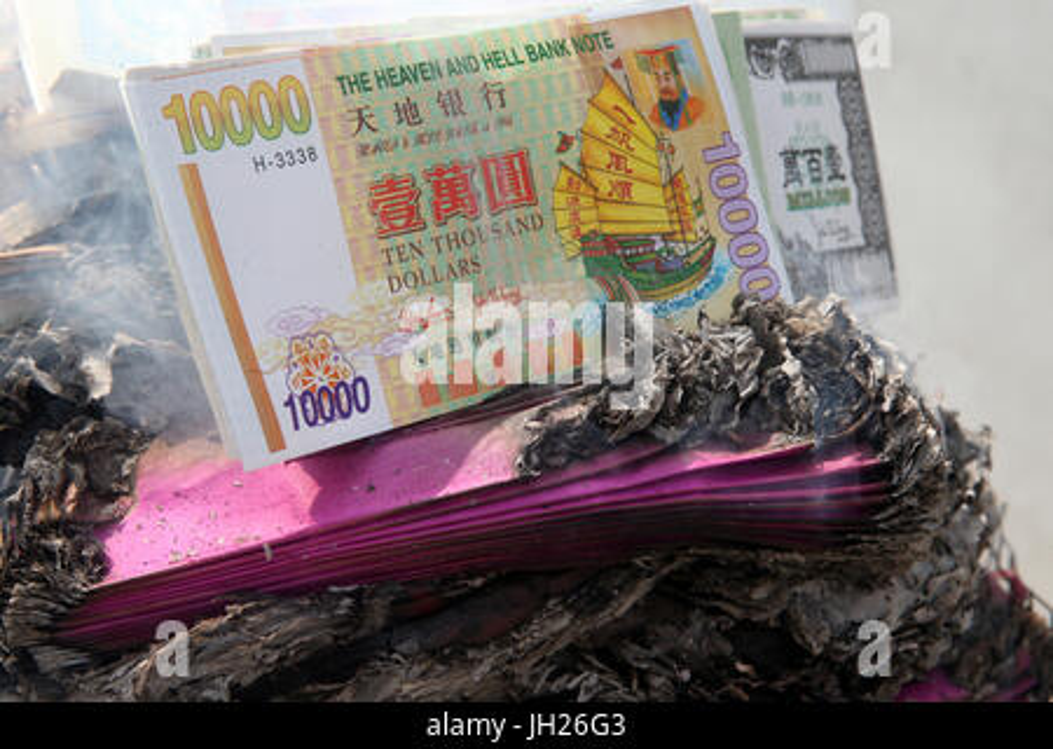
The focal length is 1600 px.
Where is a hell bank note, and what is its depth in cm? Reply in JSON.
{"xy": [820, 160], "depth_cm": 39.9}
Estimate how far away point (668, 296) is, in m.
0.35
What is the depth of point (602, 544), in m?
0.33
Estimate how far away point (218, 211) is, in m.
0.31
